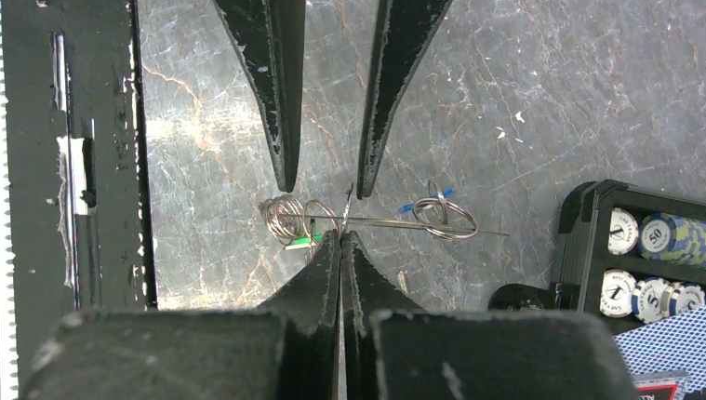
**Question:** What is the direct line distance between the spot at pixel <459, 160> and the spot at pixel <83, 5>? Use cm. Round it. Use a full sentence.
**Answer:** The vector from the spot at pixel <459, 160> to the spot at pixel <83, 5> has a length of 38 cm.

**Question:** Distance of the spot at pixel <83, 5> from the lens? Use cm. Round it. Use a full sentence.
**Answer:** The depth of the spot at pixel <83, 5> is 36 cm.

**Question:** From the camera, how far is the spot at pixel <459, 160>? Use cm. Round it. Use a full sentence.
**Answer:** Measured from the camera, the spot at pixel <459, 160> is 38 cm away.

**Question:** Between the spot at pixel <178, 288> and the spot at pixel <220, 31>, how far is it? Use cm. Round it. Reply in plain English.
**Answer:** Straight-line distance, the spot at pixel <220, 31> to the spot at pixel <178, 288>: 24 cm.

